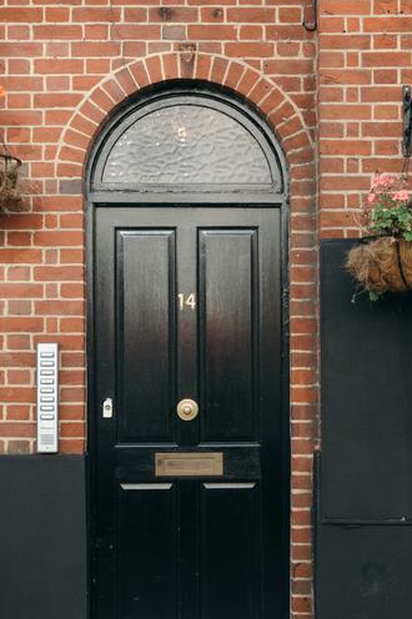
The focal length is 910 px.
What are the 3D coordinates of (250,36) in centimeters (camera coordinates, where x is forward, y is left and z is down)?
(490, -24, -146)

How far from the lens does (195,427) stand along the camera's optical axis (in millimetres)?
4934

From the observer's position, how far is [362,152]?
15.4ft

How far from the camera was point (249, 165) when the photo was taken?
4989mm

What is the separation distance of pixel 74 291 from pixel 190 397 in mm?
848

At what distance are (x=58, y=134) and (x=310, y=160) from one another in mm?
1353

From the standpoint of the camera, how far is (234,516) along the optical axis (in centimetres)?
494

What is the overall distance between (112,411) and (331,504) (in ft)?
4.17

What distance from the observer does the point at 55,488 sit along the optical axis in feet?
15.6

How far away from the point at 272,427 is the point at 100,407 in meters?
0.94

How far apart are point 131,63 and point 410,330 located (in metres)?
2.05

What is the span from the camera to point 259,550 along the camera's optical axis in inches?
195

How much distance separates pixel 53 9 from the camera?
4895 mm

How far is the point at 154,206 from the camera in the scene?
16.3 ft

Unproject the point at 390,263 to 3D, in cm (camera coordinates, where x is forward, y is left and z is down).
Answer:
(421, -86, -21)

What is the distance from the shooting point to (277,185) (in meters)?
4.97

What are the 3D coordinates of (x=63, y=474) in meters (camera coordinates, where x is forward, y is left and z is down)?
(4.77, 0.75, 0.87)

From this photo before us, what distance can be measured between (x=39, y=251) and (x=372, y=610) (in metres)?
2.55
